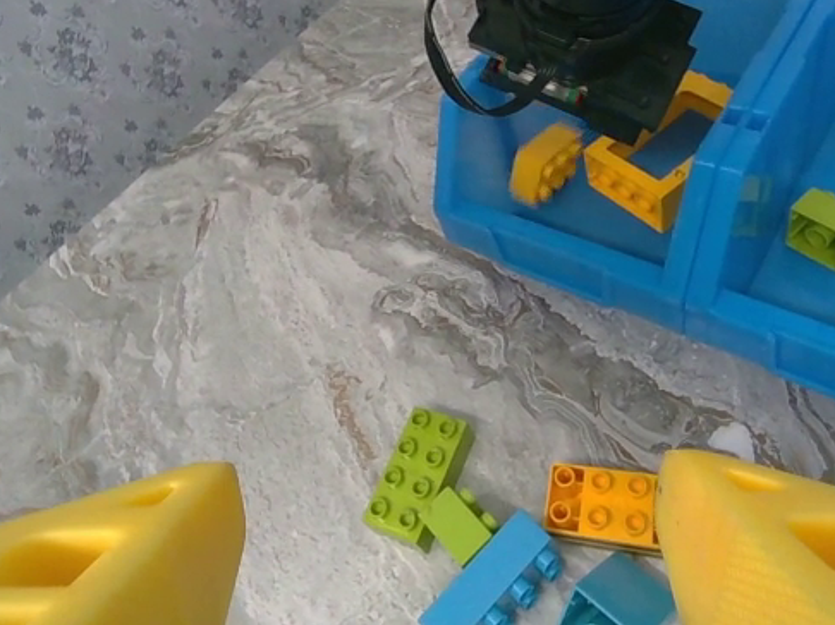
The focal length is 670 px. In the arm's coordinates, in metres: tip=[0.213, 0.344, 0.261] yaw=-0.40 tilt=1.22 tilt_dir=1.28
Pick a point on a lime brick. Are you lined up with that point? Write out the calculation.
Lime brick: pixel (421, 471)
Spot straight below the gripper: below the picture
Offset right in the picture: about -0.076 m
Offset up in the picture: about 0.106 m
Picture right, in the arm's axes = (cos(yaw), sin(yaw)) = (cos(-0.40), sin(-0.40)) = (0.921, -0.389)
Picture up, in the arm's axes = (-sin(yaw), cos(yaw)) = (0.389, 0.921)
Move = offset right * picture right + offset up * picture up = -0.076 * (0.921, -0.389) + 0.106 * (0.389, 0.921) = (-0.029, 0.127) m
New position = tip + move = (0.213, 0.344) + (-0.029, 0.127) = (0.184, 0.471) m
Distance to move = sqrt((-0.029)^2 + 0.127^2) = 0.130 m
Lined up (within 0.02 m)? 0.130 >= 0.02, so no
